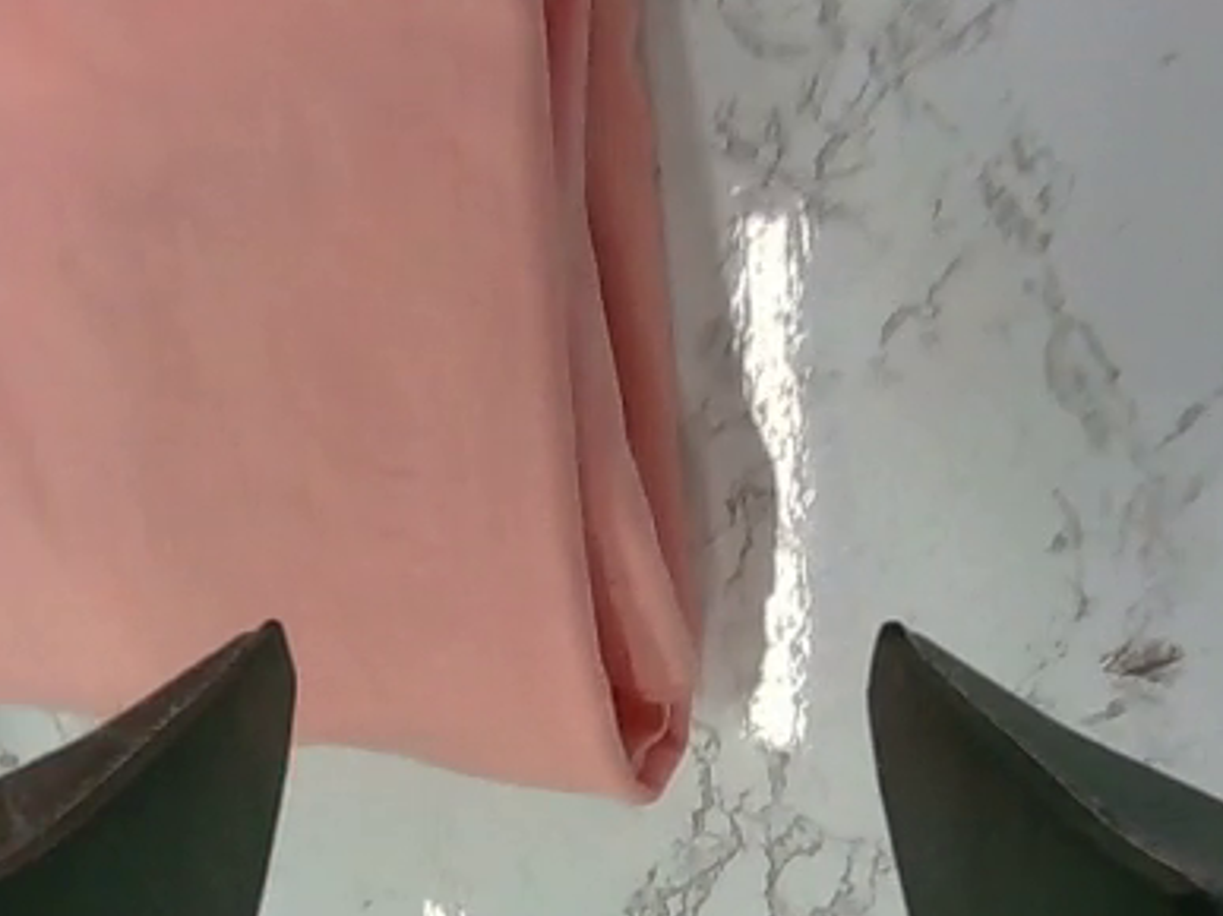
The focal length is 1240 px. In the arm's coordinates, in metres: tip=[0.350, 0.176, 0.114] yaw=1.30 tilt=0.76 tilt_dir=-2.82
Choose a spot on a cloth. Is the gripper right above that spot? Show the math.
Cloth: at (210, 150)
Where the gripper would land: (840, 477)
Error right in the image ≈ -0.123 m
Error up in the image ≈ 0.062 m
Image right, in the arm's axes = (cos(yaw), sin(yaw)) = (cos(1.30), sin(1.30)) = (0.267, 0.964)
Image up, in the arm's axes = (-sin(yaw), cos(yaw)) = (-0.964, 0.267)
Move = error right × image right + error up × image up = -0.123 × (0.267, 0.964) + 0.062 × (-0.964, 0.267) = (-0.093, -0.102) m
New position = tip + move = (0.350, 0.176) + (-0.093, -0.102) = (0.257, 0.074) m
Distance to move = √((-0.093)² + (-0.102)²) = 0.138 m
Lined up (within 0.02 m)? 0.138 ≥ 0.02, so no
